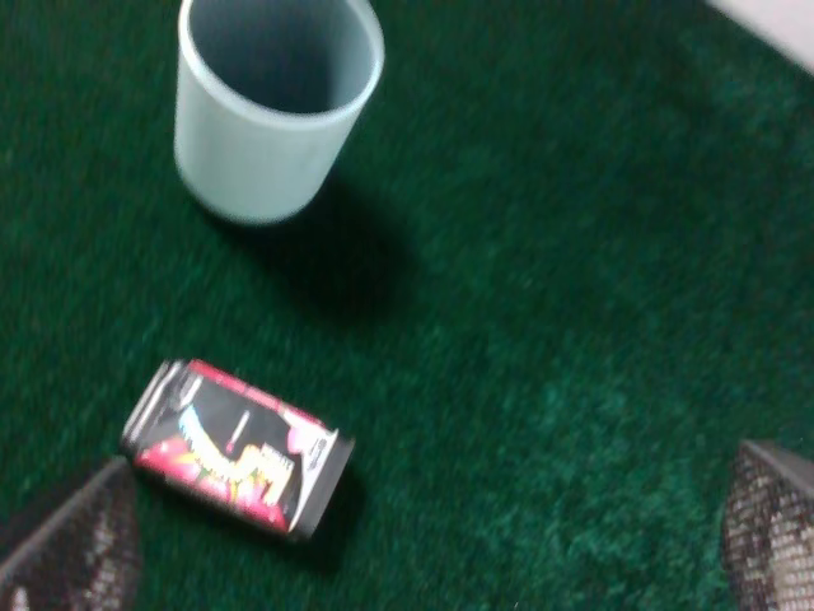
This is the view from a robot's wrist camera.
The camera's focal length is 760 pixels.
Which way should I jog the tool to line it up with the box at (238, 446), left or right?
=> Left, as far as I can tell.
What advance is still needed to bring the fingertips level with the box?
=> 0.143 meters or so.
